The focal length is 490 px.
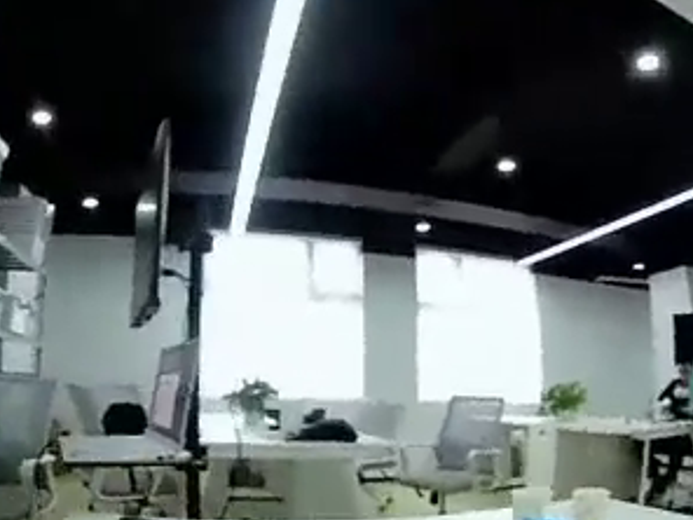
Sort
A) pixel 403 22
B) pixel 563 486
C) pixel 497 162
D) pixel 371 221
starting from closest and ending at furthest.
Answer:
pixel 403 22, pixel 563 486, pixel 497 162, pixel 371 221

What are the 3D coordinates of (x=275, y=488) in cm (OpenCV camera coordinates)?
(-43.7, 146.3, 291.3)

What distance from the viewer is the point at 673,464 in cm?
308.1

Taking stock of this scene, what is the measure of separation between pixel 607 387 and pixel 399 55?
14.636 feet

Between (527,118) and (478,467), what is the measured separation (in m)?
2.387

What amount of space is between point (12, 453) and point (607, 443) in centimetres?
389.1

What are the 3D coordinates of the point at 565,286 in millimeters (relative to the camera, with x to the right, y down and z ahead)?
(2632, 232, 5527)

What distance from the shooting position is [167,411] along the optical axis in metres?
1.007

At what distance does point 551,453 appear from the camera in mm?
3419

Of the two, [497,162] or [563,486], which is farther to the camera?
[497,162]

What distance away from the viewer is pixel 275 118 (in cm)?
345.1

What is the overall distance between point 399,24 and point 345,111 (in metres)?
0.921

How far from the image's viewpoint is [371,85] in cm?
312.9

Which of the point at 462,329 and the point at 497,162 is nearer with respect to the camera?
the point at 497,162

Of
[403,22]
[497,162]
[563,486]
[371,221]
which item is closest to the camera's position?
[403,22]

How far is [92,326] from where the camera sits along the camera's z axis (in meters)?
4.116

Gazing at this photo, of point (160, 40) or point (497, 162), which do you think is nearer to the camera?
point (160, 40)

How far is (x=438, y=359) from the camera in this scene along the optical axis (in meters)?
5.001

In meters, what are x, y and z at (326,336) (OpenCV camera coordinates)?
(-0.191, 0.742, 4.800)

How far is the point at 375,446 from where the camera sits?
2268mm

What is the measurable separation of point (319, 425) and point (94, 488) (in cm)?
112.9

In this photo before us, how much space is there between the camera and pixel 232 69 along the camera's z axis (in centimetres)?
290.3

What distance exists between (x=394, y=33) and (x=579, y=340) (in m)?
4.191
